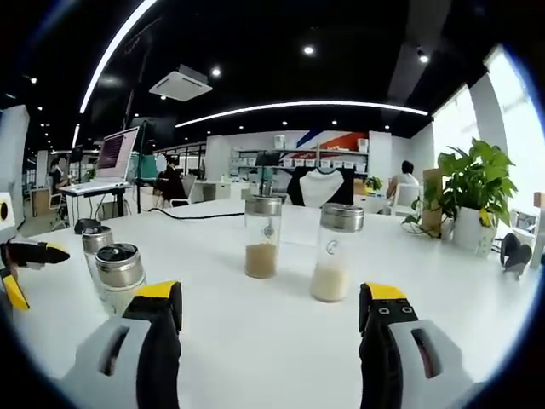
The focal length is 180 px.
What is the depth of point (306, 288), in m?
0.232
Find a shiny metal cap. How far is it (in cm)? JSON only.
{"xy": [339, 217], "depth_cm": 18.6}
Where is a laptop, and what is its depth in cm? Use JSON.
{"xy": [123, 144], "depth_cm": 55.2}
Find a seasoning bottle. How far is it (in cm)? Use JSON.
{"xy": [264, 209], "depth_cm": 24.3}
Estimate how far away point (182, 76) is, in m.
2.040
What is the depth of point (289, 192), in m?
1.224
